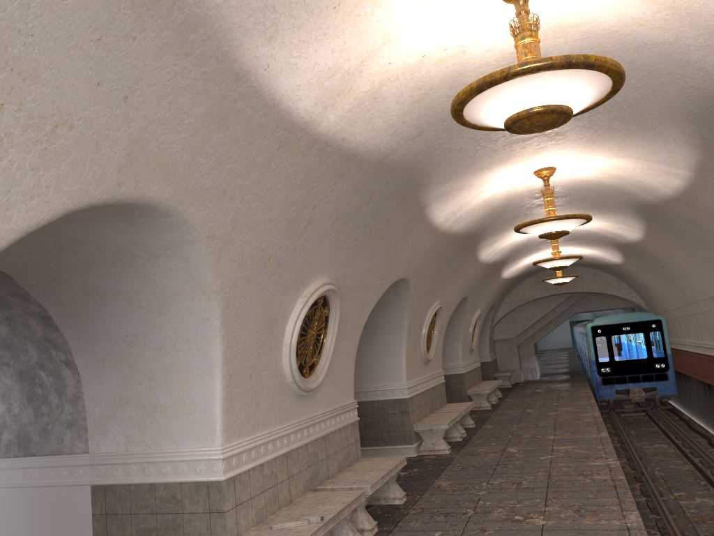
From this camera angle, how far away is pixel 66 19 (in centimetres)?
252

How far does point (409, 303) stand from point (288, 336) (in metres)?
4.51

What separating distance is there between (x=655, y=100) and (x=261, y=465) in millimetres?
4835

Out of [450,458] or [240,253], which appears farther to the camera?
[450,458]

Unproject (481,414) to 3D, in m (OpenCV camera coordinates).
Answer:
(3.02, 3.56, 15.00)

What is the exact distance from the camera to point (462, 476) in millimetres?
8552

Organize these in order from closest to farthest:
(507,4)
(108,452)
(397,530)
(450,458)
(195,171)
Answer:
(195,171) < (507,4) < (108,452) < (397,530) < (450,458)

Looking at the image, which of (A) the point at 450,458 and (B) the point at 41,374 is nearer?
(B) the point at 41,374

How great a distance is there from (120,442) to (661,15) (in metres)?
5.24

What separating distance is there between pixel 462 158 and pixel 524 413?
9.29 metres

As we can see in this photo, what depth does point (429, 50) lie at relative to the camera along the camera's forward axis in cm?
437

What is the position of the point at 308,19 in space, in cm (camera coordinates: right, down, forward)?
(-27, -140, 347)

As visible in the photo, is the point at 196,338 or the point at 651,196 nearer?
the point at 196,338

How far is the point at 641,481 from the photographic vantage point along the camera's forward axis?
1120 cm

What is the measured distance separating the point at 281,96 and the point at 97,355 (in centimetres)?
281

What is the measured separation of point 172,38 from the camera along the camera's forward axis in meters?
2.98

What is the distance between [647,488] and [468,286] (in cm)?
560

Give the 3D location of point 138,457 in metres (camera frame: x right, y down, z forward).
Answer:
(-1.81, 1.57, 5.11)

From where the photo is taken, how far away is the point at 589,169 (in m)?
8.36

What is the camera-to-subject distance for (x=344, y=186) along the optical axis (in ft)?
18.4

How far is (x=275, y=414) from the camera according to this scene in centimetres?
584

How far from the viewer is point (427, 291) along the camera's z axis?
35.9 ft

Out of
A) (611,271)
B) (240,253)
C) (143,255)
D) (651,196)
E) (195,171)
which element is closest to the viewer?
(195,171)
